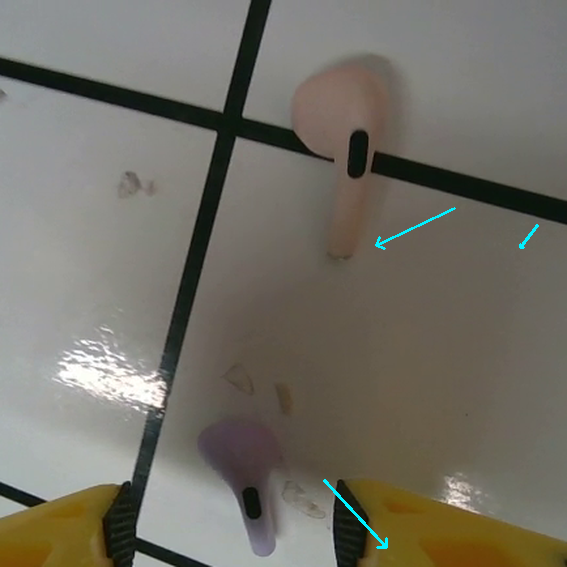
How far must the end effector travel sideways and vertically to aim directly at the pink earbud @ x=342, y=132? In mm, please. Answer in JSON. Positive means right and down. {"right_mm": 20, "down_mm": -61}
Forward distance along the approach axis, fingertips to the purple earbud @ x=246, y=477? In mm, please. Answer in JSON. {"answer_mm": 14}
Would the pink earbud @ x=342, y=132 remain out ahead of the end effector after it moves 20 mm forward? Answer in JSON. {"answer": true}
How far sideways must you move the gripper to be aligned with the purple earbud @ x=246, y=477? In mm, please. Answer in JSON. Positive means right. {"right_mm": 3}
